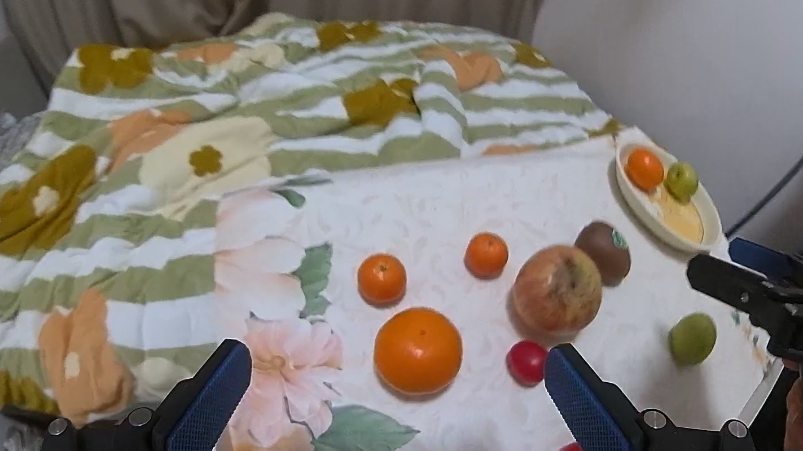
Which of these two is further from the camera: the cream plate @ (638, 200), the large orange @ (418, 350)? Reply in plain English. Between the cream plate @ (638, 200) and the large orange @ (418, 350), the one lying at greater depth is the cream plate.
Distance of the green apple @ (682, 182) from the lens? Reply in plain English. From the lens, the green apple @ (682, 182) is about 37.2 cm away.
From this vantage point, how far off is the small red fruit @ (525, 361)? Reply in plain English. The small red fruit @ (525, 361) sits 23.0 cm from the camera.
